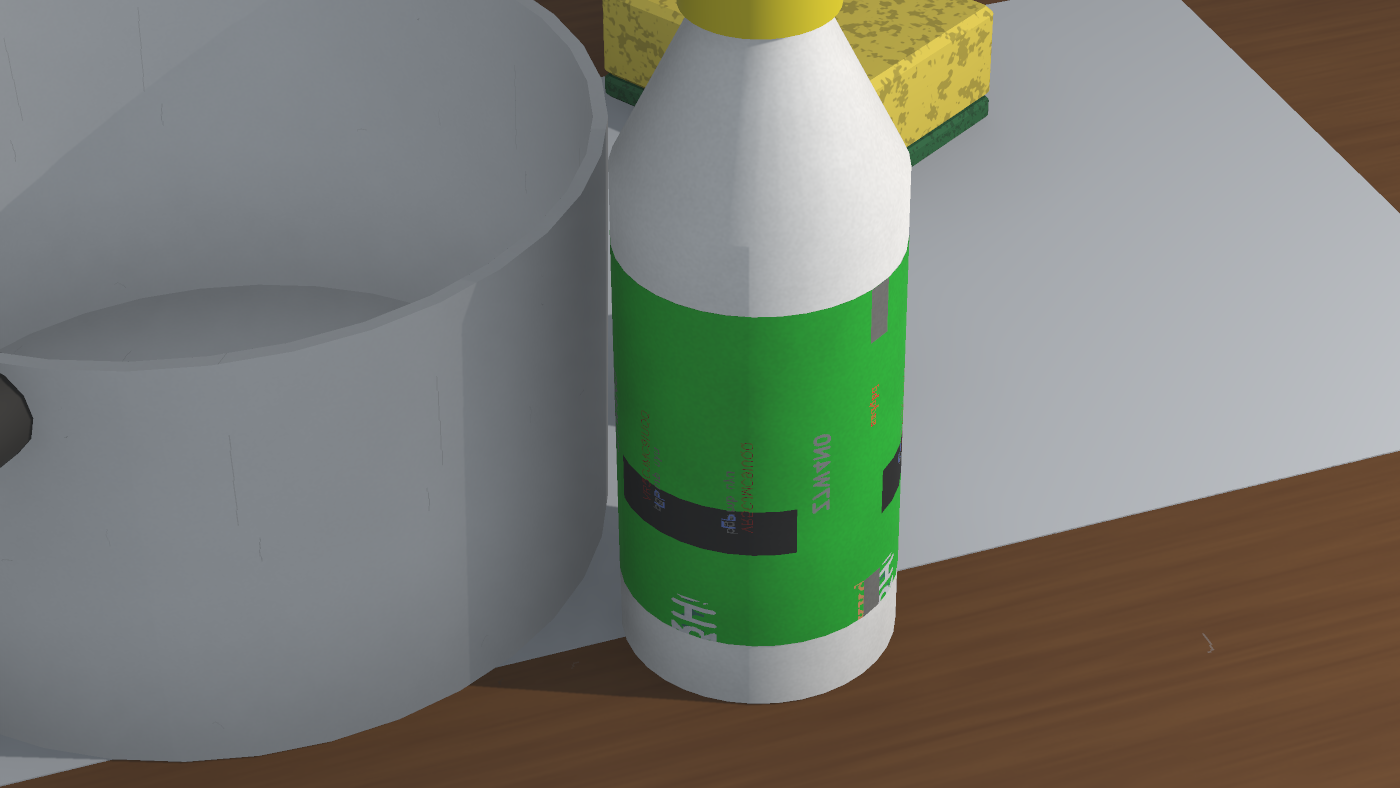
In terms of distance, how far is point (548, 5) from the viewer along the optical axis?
85.5 cm

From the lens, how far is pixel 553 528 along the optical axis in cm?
62.8

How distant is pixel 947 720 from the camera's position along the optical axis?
24.22 inches

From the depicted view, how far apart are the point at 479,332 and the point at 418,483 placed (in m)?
0.032

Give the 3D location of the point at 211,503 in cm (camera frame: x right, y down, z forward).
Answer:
(-8.9, 2.0, 56.9)

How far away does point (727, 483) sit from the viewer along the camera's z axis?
588 millimetres

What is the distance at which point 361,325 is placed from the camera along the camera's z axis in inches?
22.06

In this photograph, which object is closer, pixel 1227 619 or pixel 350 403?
pixel 350 403

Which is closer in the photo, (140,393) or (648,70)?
(140,393)

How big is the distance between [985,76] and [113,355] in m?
0.234

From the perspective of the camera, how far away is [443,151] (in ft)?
2.295

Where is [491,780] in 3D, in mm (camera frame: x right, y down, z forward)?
(-40, 75, 602)

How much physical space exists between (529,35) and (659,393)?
0.364 ft

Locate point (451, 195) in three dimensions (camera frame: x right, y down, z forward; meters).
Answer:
(-0.056, -0.045, 0.705)

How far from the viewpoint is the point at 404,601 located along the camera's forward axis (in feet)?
1.969

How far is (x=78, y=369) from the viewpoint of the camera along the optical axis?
21.66 inches

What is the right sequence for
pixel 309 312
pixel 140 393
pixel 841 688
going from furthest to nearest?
1. pixel 309 312
2. pixel 841 688
3. pixel 140 393

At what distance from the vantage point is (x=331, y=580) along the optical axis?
23.15 inches

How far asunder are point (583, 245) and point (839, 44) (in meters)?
0.074

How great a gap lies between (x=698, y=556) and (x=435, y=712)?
2.51 inches

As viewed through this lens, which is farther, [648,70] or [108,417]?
[648,70]

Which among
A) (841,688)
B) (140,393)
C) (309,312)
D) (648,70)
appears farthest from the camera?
(648,70)

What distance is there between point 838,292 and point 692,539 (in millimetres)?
63
